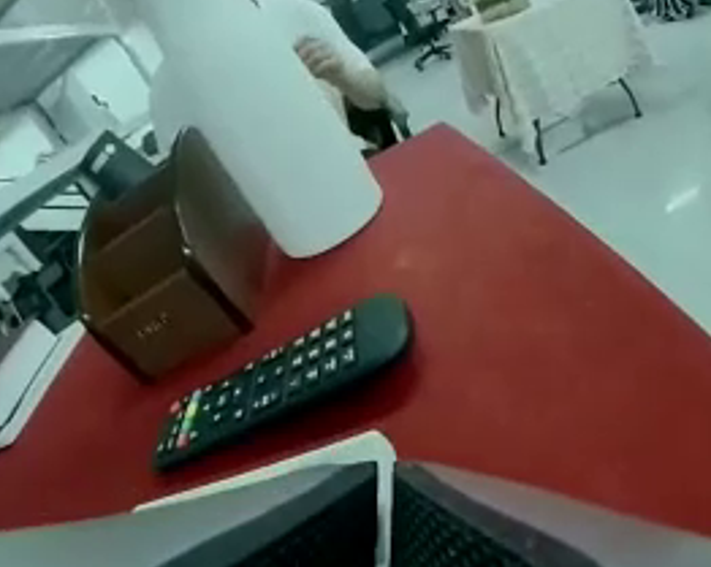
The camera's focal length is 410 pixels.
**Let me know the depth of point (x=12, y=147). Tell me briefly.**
Maybe 368.0 centimeters.

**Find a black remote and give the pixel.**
(x=286, y=381)

